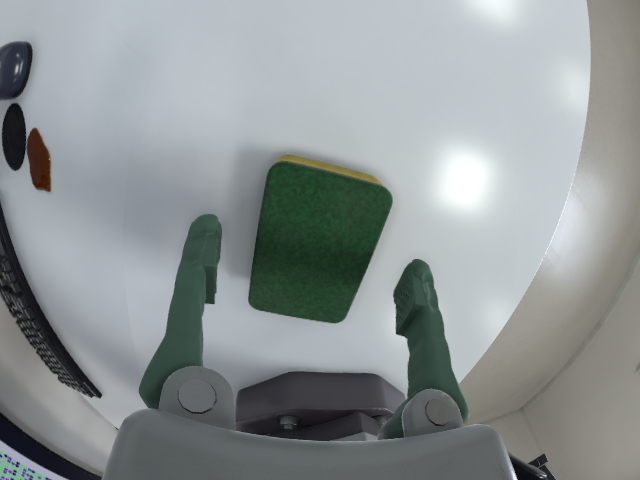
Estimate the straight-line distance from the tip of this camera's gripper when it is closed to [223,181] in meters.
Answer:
0.075

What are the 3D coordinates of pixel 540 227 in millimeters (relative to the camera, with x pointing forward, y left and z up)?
(168, -204, 12)

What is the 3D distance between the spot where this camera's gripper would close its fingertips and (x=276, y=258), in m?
0.021

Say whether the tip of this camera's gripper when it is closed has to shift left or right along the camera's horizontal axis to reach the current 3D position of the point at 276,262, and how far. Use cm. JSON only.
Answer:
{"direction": "left", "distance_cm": 2.1}

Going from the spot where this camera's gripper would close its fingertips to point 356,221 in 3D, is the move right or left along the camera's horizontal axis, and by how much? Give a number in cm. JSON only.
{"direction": "right", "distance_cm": 2.2}

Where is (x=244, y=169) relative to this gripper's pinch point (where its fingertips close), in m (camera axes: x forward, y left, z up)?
(0.008, 0.043, 0.054)

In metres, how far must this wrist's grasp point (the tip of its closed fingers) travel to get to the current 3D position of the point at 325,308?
0.038

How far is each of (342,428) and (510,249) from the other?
0.742ft

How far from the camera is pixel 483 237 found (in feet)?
0.560

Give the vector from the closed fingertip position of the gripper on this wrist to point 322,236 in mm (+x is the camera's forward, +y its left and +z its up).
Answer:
(-5, -4, 12)

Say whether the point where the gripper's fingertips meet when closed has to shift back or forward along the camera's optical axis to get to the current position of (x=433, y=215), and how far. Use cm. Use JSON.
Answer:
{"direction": "forward", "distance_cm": 2.6}

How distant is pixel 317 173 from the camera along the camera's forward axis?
0.378 feet

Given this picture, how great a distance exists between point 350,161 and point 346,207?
0.037 meters

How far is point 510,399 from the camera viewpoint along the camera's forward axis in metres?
2.232

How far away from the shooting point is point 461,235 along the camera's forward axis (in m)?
0.169

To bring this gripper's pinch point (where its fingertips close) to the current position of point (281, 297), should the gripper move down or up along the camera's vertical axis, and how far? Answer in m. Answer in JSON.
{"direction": "down", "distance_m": 0.024}

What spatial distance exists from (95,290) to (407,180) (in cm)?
31.0

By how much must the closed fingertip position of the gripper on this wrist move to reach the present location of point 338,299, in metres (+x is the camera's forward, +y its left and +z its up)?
(0.015, -0.014, -0.026)

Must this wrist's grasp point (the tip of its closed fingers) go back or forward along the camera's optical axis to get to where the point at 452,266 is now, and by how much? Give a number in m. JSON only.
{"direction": "forward", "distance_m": 0.047}

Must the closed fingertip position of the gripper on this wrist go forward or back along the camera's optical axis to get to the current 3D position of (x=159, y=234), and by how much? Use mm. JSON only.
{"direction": "forward", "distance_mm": 26}
